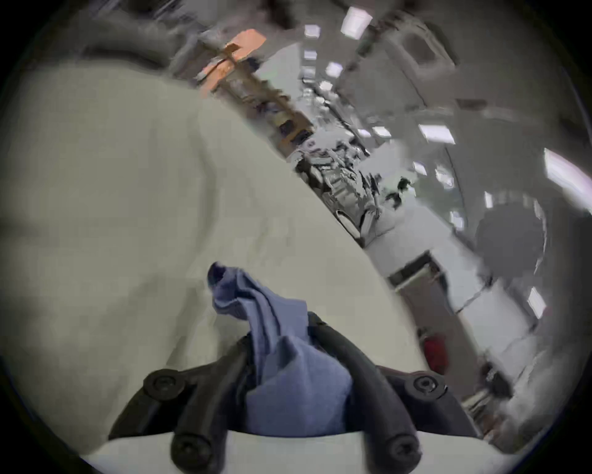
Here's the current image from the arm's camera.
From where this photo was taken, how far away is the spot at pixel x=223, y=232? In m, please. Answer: About 0.260 metres from the camera.
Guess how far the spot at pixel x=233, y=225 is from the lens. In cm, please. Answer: It's 29.2 centimetres away.
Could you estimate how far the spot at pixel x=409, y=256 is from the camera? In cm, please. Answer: 261.3 centimetres or so.
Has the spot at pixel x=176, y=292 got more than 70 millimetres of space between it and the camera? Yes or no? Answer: yes
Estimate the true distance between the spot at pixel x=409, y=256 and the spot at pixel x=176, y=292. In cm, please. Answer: About 322.7 centimetres, straight-line.
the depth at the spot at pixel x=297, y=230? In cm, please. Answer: About 48.7 centimetres.
